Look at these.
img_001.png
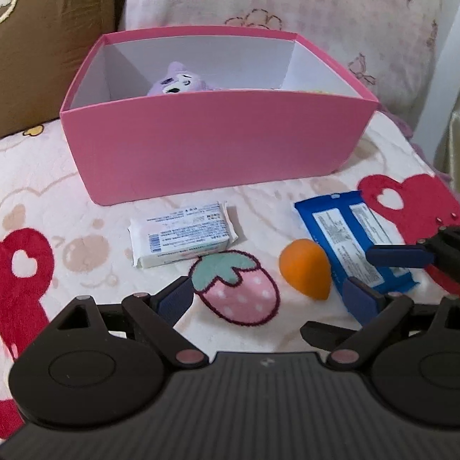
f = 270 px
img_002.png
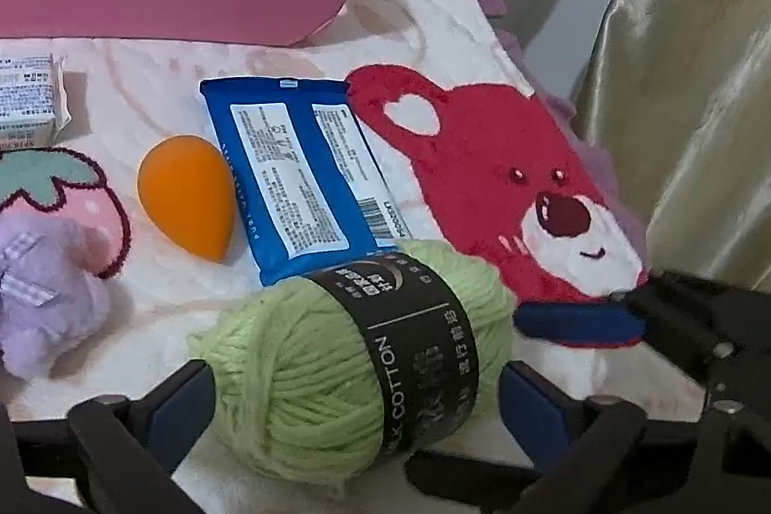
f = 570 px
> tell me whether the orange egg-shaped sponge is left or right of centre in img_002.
left
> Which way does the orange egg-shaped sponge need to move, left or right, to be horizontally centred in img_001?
left
